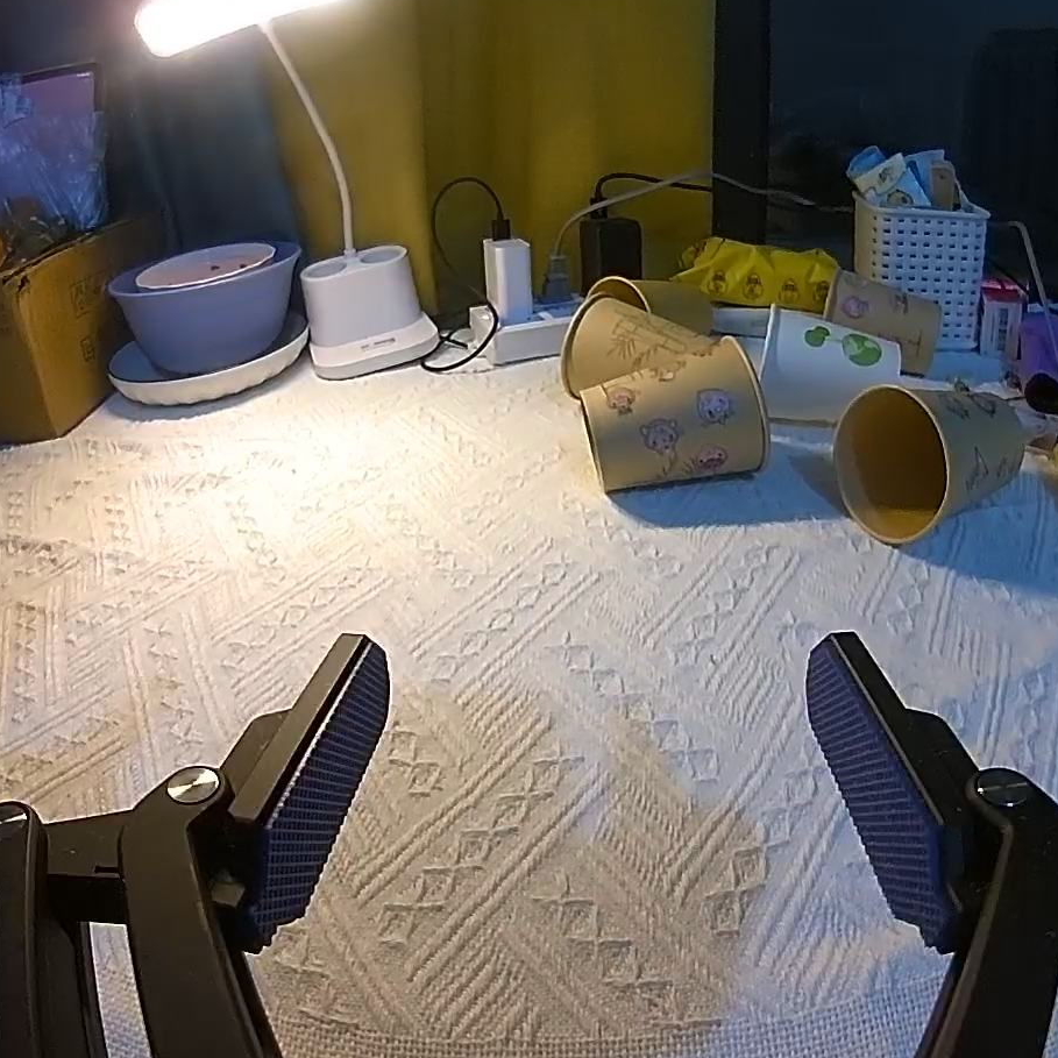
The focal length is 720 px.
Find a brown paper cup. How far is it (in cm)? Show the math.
Position in the image: (681, 421)
Endpoints: (589, 436), (762, 399)
Apparent size = √((762 − 589)² + (436 − 399)²) = 177 px
True size ≈ 8.4 cm
Depth = focal length × true size ÷ apparent size = 720 × 8.4 ÷ 177 = 34.2 cm
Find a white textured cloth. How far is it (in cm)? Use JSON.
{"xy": [597, 937], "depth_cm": 16.2}
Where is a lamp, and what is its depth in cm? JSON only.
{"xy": [359, 296], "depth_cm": 53.5}
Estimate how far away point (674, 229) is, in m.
0.577
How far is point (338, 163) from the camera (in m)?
0.487
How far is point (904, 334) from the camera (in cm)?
45.5
